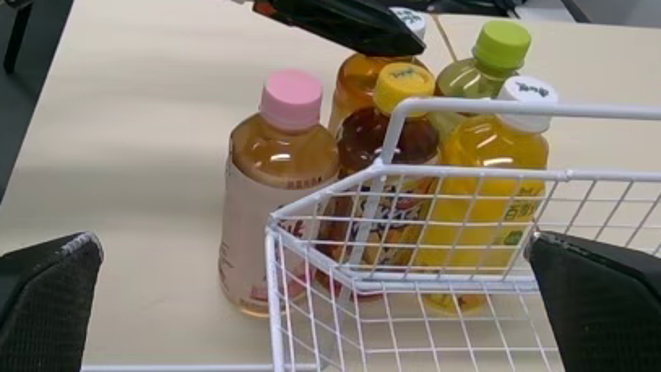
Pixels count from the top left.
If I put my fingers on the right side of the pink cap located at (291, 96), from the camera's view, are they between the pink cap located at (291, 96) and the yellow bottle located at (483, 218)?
yes
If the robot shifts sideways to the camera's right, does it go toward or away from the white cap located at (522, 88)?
toward
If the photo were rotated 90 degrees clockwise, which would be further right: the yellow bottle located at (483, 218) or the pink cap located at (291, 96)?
the pink cap
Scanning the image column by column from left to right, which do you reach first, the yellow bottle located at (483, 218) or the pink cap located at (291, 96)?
the pink cap
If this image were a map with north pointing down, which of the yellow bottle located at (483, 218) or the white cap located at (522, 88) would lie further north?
the yellow bottle
